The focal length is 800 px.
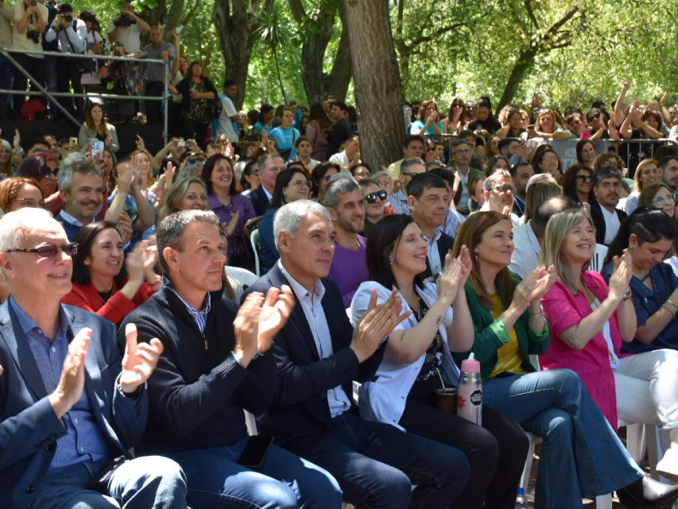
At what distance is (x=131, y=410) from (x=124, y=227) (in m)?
2.82

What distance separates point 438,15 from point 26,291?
18033 millimetres

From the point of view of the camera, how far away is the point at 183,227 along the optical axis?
11.3ft

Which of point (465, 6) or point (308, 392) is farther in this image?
point (465, 6)

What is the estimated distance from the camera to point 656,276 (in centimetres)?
543

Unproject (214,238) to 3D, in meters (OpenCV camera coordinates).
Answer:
(-0.53, -0.07, 3.44)

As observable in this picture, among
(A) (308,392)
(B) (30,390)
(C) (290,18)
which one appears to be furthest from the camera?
(C) (290,18)

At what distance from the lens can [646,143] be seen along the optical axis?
41.0ft

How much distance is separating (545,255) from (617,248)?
2.75 feet

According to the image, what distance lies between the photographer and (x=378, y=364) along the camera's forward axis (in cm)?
384

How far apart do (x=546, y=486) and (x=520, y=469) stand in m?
0.24

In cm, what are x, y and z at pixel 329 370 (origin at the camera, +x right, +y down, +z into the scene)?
(-4, 51, 351)

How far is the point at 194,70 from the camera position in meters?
12.5

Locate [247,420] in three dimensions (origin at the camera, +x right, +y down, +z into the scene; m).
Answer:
(-0.43, 0.77, 3.75)

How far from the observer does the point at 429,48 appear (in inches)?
783

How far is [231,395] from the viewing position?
3210 millimetres

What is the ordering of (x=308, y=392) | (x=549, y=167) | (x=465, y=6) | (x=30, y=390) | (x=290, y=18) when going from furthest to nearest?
1. (x=290, y=18)
2. (x=465, y=6)
3. (x=549, y=167)
4. (x=308, y=392)
5. (x=30, y=390)

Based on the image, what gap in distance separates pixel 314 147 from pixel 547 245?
767 cm

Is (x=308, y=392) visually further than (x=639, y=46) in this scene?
No

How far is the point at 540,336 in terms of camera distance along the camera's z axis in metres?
4.42

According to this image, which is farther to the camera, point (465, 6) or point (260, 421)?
point (465, 6)

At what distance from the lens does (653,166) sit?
28.4ft

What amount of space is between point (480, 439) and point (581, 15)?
58.6 ft
